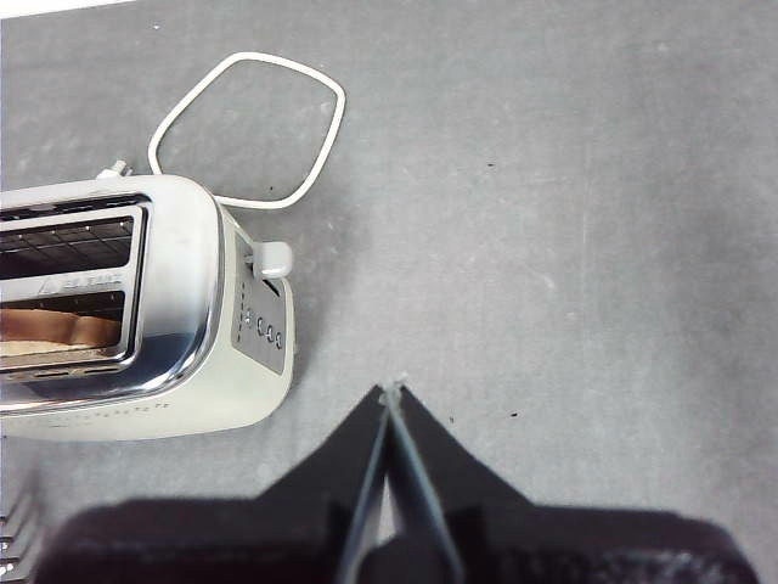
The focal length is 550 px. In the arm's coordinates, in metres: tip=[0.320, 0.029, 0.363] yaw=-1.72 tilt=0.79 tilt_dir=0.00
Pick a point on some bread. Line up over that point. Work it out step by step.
Bread: at (56, 329)
Where the gripper would land: (452, 488)
Gap right in the image ≈ -0.211 m
Gap up in the image ≈ 0.070 m
Image right, in the arm's axes = (cos(yaw), sin(yaw)) = (cos(-1.72), sin(-1.72)) = (-0.149, -0.989)
Image up, in the arm's axes = (-sin(yaw), cos(yaw)) = (0.989, -0.149)
Move = gap right * image right + gap up * image up = -0.211 * (-0.149, -0.989) + 0.070 * (0.989, -0.149) = (0.101, 0.198) m
Goal = tip + move = (0.320, 0.029) + (0.101, 0.198) = (0.421, 0.227) m
Length of the move = sqrt(0.101^2 + 0.198^2) = 0.222 m
Already lined up (within 0.02 m)? 0.222 >= 0.02, so no
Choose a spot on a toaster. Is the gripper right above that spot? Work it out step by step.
Toaster: at (182, 354)
Where the gripper would land: (452, 488)
Gap right in the image ≈ -0.150 m
Gap up in the image ≈ 0.063 m
Image right, in the arm's axes = (cos(yaw), sin(yaw)) = (cos(-1.72), sin(-1.72)) = (-0.149, -0.989)
Image up, in the arm's axes = (-sin(yaw), cos(yaw)) = (0.989, -0.149)
Move = gap right * image right + gap up * image up = -0.150 * (-0.149, -0.989) + 0.063 * (0.989, -0.149) = (0.085, 0.139) m
Goal = tip + move = (0.320, 0.029) + (0.085, 0.139) = (0.405, 0.168) m
Length of the move = sqrt(0.085^2 + 0.139^2) = 0.163 m
Lined up (within 0.02 m)? 0.163 >= 0.02, so no
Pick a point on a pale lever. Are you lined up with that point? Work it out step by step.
Pale lever: at (271, 259)
Where the gripper would land: (452, 488)
Gap right in the image ≈ -0.117 m
Gap up in the image ≈ 0.142 m
Image right, in the arm's axes = (cos(yaw), sin(yaw)) = (cos(-1.72), sin(-1.72)) = (-0.149, -0.989)
Image up, in the arm's axes = (-sin(yaw), cos(yaw)) = (0.989, -0.149)
Move = gap right * image right + gap up * image up = -0.117 * (-0.149, -0.989) + 0.142 * (0.989, -0.149) = (0.158, 0.095) m
Goal = tip + move = (0.320, 0.029) + (0.158, 0.095) = (0.478, 0.124) m
Length of the move = sqrt(0.158^2 + 0.095^2) = 0.184 m
Lined up (within 0.02 m)? 0.184 >= 0.02, so no
